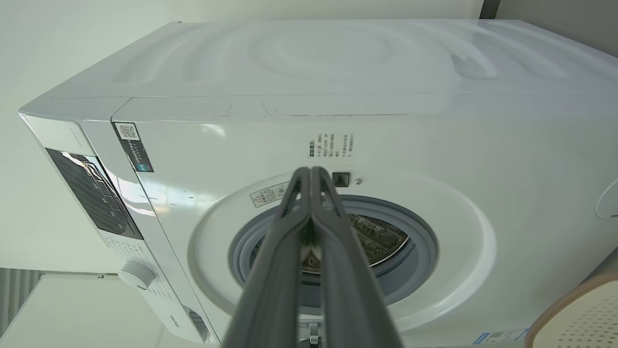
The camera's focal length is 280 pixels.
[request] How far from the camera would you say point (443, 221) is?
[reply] Estimated at 41.5 centimeters.
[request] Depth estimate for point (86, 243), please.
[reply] About 139.9 centimeters.
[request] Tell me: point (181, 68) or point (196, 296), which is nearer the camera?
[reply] I'd say point (181, 68).
